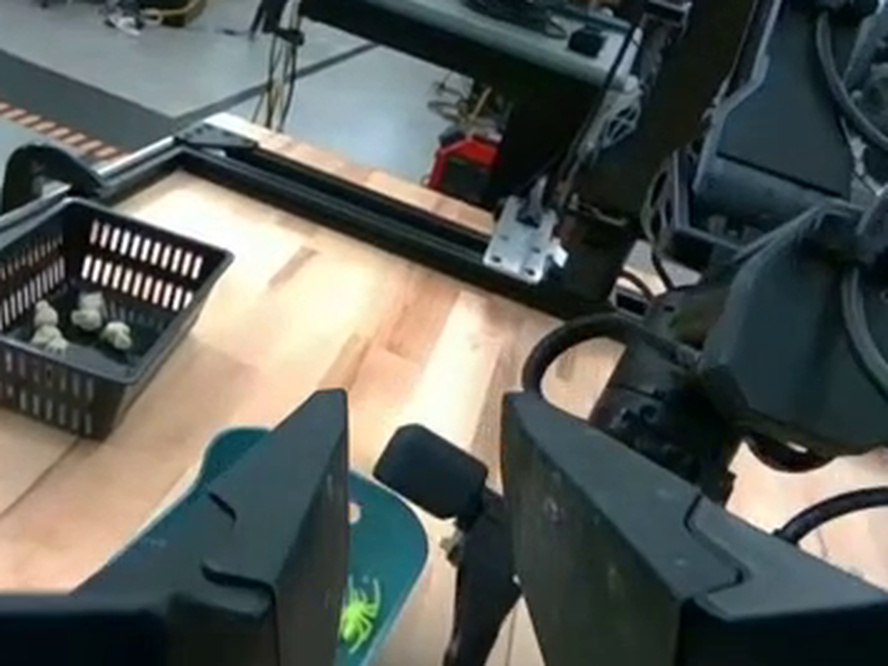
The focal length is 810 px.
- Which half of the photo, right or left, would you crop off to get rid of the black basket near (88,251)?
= left
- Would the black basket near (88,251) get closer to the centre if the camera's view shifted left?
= yes
